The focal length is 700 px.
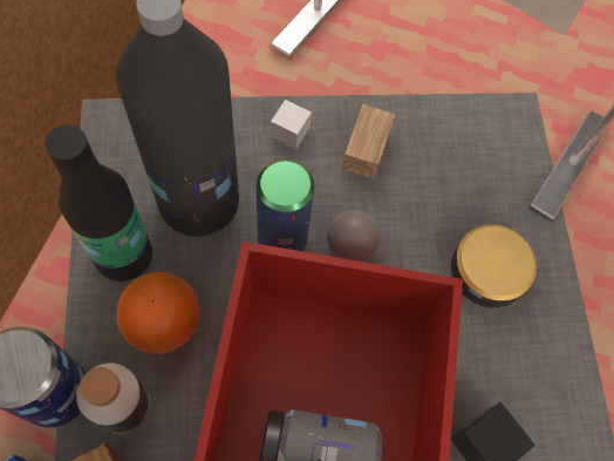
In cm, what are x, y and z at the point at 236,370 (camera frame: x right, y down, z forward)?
(-7.0, 13.8, 69.5)

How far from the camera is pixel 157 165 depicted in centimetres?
61.8

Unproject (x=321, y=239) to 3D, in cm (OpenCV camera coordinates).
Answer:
(1.6, 1.0, 75.8)

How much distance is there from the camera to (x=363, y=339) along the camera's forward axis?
2.343 feet

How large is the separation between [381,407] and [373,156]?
26.6cm

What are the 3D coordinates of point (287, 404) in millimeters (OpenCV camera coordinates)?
(-19, 169, 685)

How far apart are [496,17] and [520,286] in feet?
1.260

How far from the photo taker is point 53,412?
2.019ft

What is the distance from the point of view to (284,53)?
2.760 feet

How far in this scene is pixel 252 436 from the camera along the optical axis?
671 millimetres

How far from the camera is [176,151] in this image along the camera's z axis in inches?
23.04

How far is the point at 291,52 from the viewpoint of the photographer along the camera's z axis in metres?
0.839

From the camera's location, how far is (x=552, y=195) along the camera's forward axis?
78.2 centimetres

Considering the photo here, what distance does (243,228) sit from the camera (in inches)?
29.88
